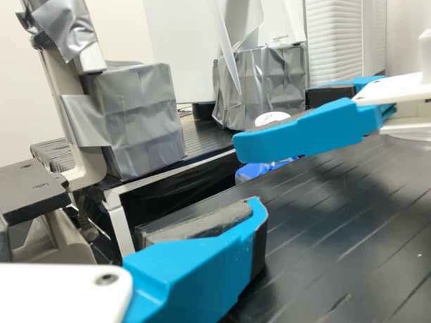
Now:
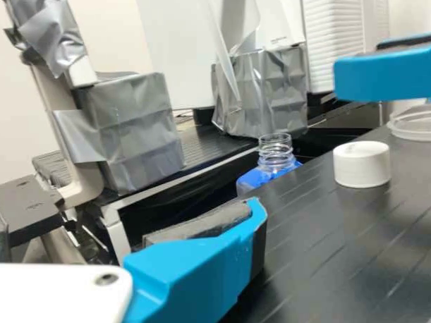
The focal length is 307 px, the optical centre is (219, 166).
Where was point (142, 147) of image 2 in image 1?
[145, 135]
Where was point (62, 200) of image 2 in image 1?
[67, 182]
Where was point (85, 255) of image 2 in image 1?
[86, 237]
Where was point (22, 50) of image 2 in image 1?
[34, 34]
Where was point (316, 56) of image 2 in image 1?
[316, 56]
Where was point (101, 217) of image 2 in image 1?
[104, 201]
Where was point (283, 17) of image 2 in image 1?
[286, 17]
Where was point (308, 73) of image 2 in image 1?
[308, 72]
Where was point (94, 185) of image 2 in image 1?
[97, 170]
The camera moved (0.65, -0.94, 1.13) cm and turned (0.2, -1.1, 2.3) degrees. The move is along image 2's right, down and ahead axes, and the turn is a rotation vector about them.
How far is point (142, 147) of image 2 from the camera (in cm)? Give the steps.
Match in image 1: (145, 135)
Lens distortion: small
With the camera's turn undone = (145, 135) rotated by (-0.2, 1.1, -2.3) degrees = (150, 139)
Shift in x = 150 − 142 = 8 px, too small to triangulate
Depth by eye ≈ 32.2 cm
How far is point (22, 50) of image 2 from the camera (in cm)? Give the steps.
Match in image 1: (34, 34)
Lens distortion: small
With the camera's turn undone = (34, 34) rotated by (-0.2, 1.1, -2.3) degrees = (37, 44)
Shift in x = 37 − 22 = 15 px
Pixels from centre = 37 − 219 = -182 px
Depth = (focal length × move right − pixels from centre × move ahead) / shift = (307 × 0.65 − (-182) × 1.13) / 15 = (199.55 − (-205.66)) / 15 = 405.21 / 15 = 27.0 cm
